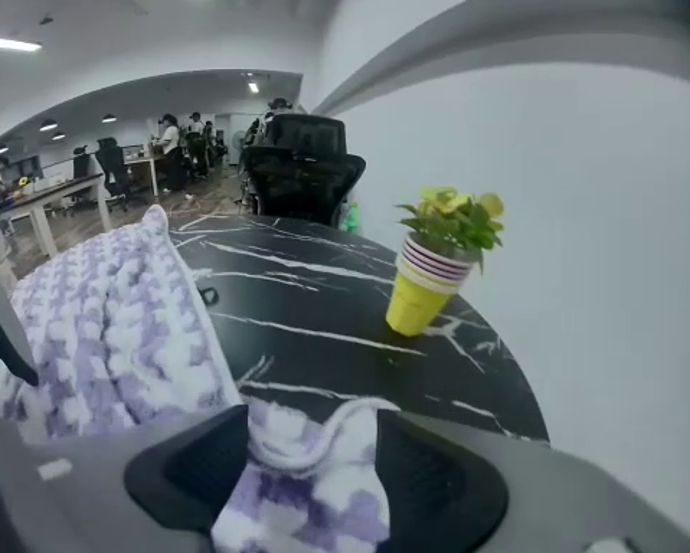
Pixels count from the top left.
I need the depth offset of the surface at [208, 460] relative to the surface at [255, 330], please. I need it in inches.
-6.4 in
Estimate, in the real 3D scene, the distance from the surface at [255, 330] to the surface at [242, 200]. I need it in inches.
139.4 in
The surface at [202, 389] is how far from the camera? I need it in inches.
5.2 in
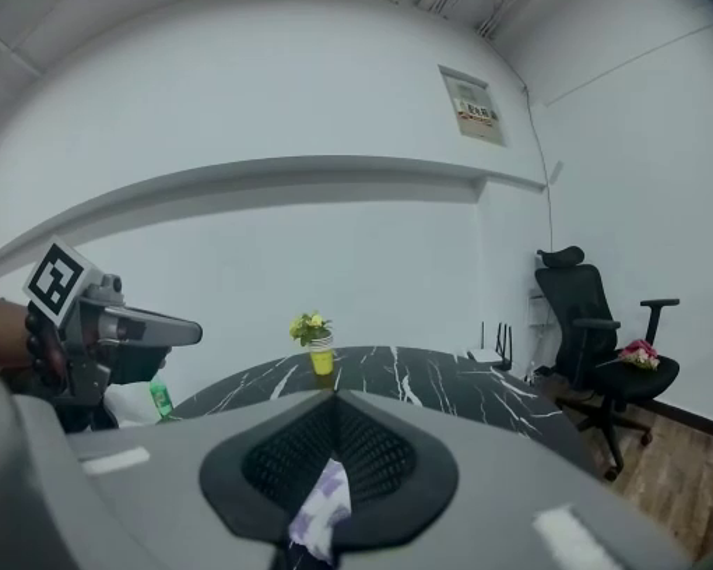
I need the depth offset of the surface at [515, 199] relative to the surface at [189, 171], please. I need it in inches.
19.6 in
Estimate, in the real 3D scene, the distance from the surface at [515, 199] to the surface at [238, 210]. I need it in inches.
63.5 in
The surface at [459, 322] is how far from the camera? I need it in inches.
46.7 in
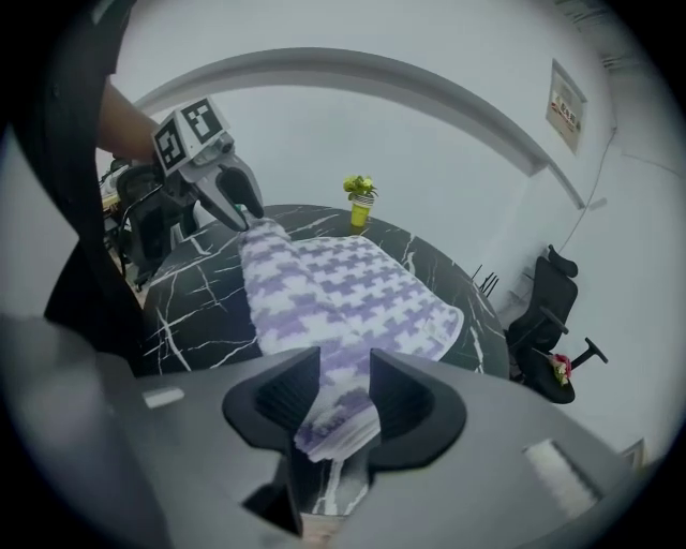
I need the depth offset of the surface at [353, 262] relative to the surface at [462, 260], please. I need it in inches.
-28.0 in
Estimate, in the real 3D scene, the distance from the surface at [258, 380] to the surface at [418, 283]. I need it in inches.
13.3 in
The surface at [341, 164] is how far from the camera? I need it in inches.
31.9 in
